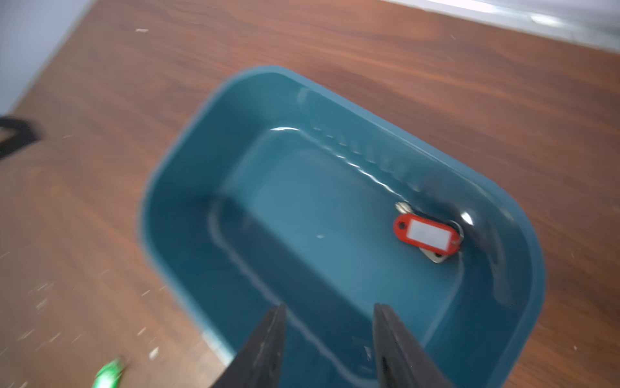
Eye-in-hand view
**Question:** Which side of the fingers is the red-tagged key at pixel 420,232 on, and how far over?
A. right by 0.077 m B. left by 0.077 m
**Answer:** A

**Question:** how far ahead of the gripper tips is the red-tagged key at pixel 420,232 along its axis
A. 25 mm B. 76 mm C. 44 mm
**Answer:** B

